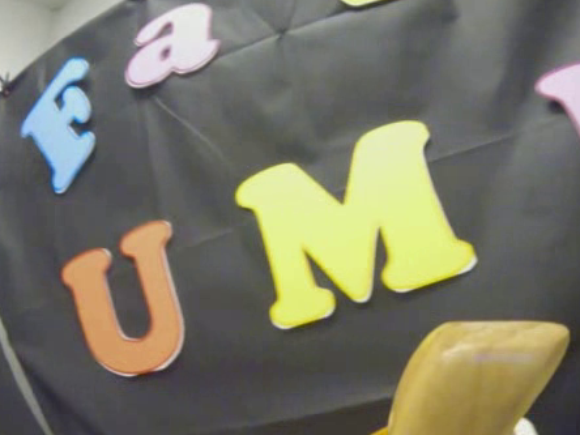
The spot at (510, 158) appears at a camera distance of 596 millimeters.
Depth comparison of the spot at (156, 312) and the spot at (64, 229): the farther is the spot at (64, 229).
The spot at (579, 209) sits 529 millimeters from the camera.
